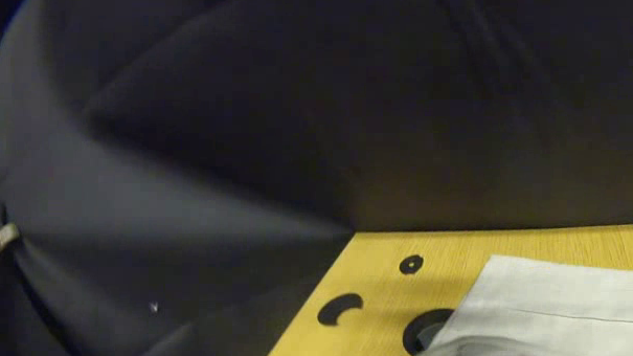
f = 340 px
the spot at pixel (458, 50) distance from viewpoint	15.6 centimetres
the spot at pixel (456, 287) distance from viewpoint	23.6 centimetres
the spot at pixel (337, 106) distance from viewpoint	22.1 centimetres
